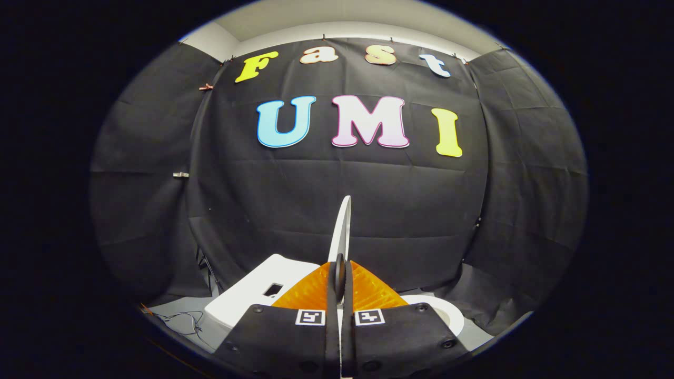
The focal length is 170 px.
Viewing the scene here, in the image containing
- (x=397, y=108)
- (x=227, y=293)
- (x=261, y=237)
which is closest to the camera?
(x=227, y=293)

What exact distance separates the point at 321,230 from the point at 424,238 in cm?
48.6

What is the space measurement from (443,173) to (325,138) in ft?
1.922

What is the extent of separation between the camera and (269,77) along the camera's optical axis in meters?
0.724

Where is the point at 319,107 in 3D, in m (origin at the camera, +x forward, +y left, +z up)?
(0.720, 0.108, 0.489)

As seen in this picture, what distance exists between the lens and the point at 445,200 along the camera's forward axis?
28.57 inches

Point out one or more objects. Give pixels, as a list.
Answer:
- bowl (440, 310)

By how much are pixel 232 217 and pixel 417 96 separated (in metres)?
1.238

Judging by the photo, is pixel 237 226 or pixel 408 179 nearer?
pixel 408 179

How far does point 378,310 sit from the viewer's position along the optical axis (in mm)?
63

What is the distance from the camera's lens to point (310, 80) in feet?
2.356

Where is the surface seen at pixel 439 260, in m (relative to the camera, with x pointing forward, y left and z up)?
(0.766, -0.526, -0.398)

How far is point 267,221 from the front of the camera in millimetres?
768

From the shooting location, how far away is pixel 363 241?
74.1 centimetres

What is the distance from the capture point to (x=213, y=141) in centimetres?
75.4

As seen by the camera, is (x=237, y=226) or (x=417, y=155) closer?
(x=417, y=155)

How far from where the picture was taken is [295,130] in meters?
0.729

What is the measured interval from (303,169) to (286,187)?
0.401 ft
